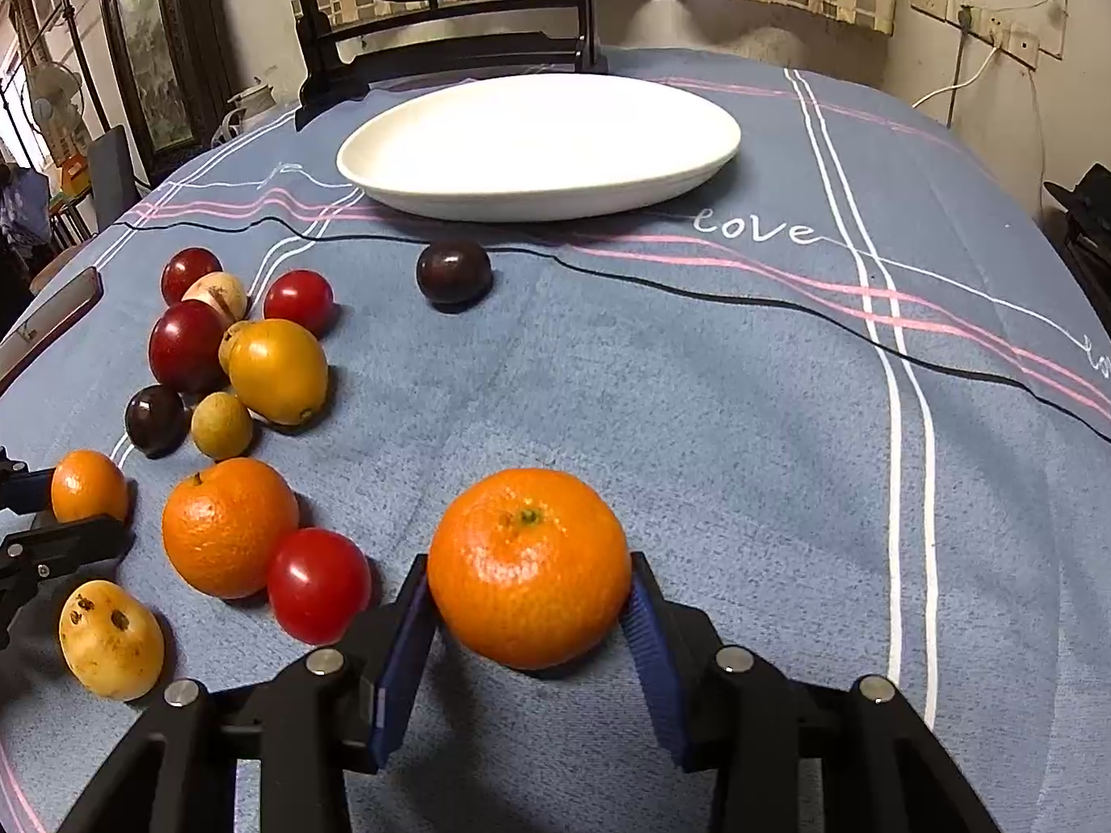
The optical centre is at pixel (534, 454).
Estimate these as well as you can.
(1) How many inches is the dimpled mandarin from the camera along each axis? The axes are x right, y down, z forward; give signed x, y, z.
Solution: 0.0, 1.0, 3.7
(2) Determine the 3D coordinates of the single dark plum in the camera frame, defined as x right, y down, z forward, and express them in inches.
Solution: -1.2, -2.6, 7.5
